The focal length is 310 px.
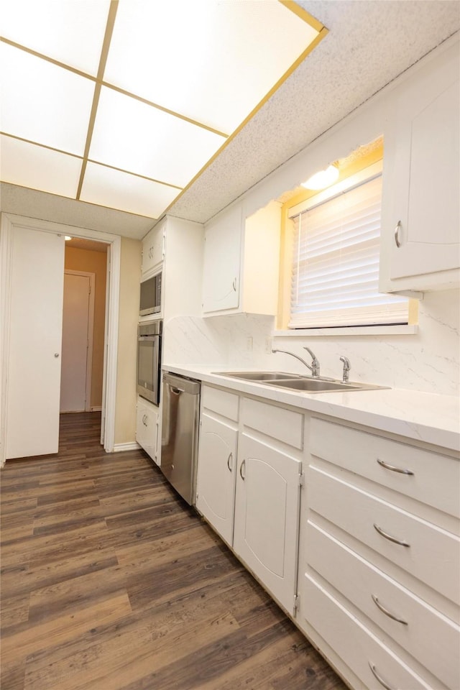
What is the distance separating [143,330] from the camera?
3.08 m

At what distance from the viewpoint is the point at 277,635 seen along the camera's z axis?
3.90 ft

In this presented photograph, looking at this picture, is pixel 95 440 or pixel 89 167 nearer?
pixel 89 167

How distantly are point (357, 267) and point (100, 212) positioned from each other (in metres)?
2.17

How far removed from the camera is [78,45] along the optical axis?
119 cm

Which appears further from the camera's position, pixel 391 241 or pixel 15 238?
pixel 15 238

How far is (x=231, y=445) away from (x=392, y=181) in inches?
54.0

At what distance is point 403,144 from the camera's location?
3.80 ft

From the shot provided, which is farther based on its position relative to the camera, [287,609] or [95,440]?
[95,440]

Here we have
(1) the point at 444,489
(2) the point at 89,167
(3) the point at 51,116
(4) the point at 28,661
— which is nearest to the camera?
(1) the point at 444,489

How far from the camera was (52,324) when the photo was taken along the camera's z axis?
2.99 m

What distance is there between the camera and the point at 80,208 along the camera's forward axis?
2.62 meters

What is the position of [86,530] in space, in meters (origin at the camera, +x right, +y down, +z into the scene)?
(-0.85, 1.10, 1.83)

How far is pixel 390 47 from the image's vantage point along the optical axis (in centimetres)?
111

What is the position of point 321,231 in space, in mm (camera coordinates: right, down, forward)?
(612, -756, 2070)

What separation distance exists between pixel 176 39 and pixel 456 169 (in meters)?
1.08

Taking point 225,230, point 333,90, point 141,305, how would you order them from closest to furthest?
point 333,90 → point 225,230 → point 141,305

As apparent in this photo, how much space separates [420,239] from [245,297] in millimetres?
1265

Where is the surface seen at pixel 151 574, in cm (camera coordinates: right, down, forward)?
(-38, 110, 149)

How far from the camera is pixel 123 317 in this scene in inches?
127

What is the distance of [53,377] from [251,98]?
9.21ft

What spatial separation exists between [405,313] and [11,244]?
3206mm

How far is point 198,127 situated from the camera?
1576 millimetres
